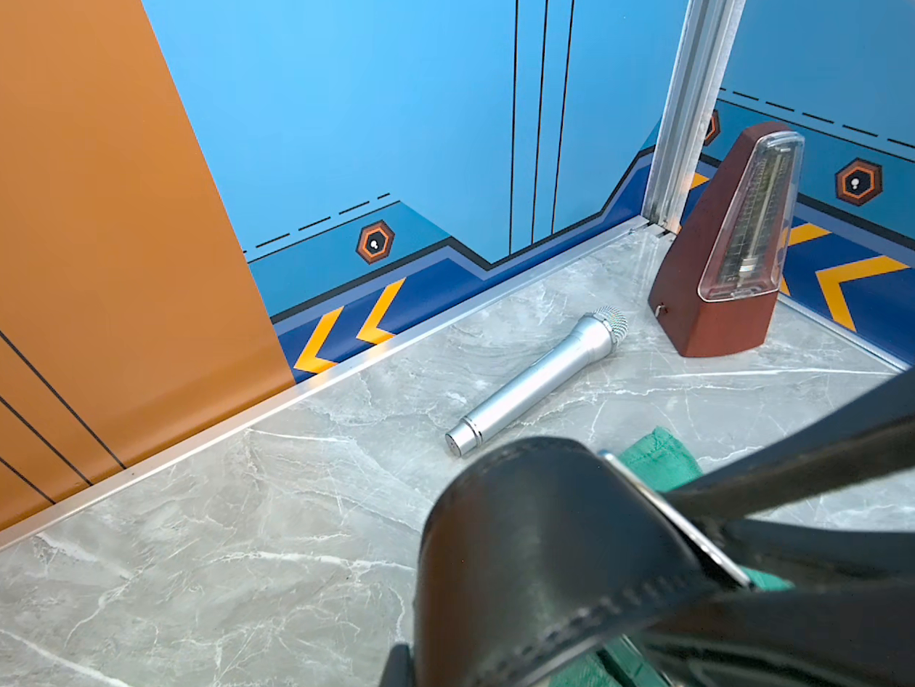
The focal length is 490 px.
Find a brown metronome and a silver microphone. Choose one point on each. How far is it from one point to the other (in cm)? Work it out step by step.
Brown metronome: at (714, 296), depth ≈ 49.6 cm
Silver microphone: at (602, 326), depth ≈ 51.6 cm
Offset in the image plane ≈ 11.0 cm
Depth offset = 51.6 - 49.6 = 2.0 cm
Straight-line distance = sqrt(offset in the image plane^2 + depth offset^2) = sqrt(11.0^2 + 2.0^2) = 11.2 cm
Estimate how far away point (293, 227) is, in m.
0.481
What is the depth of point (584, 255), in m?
0.675
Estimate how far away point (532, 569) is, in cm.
7.7
